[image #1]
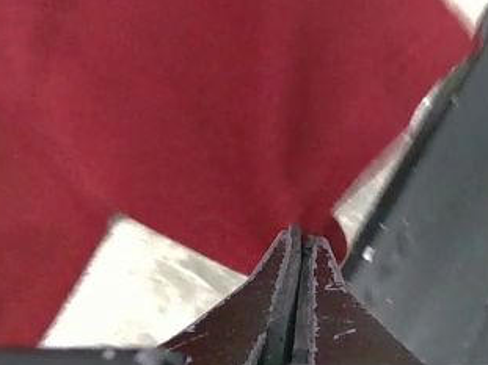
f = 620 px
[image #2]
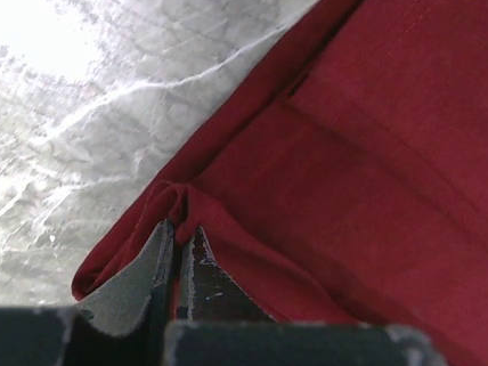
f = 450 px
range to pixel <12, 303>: 0.19m
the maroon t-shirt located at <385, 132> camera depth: 0.17m
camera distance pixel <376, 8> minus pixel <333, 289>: -0.07m
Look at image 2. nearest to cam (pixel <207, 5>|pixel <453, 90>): pixel <207, 5>
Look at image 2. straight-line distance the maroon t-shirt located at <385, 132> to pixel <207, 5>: 0.08m
